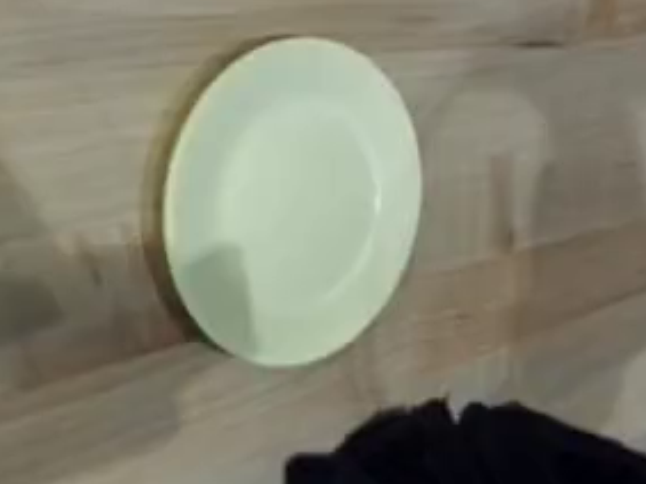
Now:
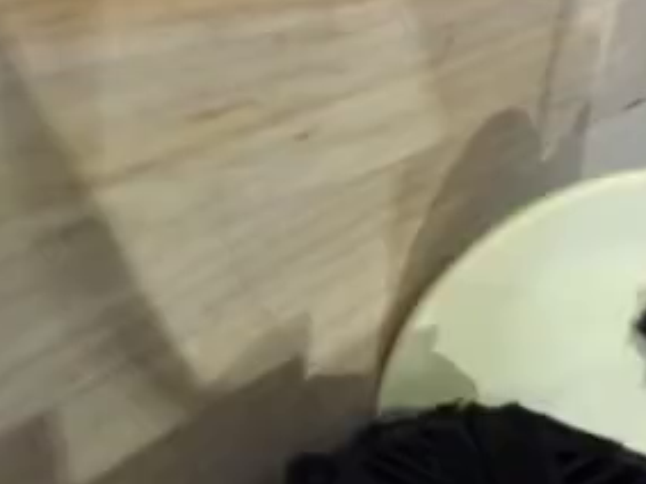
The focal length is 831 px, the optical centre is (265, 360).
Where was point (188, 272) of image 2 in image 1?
[6, 33]
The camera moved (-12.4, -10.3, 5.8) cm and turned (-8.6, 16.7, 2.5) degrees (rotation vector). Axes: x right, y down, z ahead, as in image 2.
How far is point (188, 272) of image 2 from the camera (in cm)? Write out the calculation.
Same point in image 1: (6, 33)
Lens distortion: small
Without the rotation = (6, 33) rotated by (8.6, -16.7, -2.5) degrees = (-356, -171)
Disparity in x = -356 − 188 = -544 px
Pixels from centre = -356 − 265 = -621 px
Depth = (focal length × move right − pixels from centre × move ahead) / disparity = (831 × (-12.4) − (-621) × 5.8) / (-544) = (-10304.4 − (-3601.8)) / (-544) = -6702.6 / (-544) = 12.3 cm
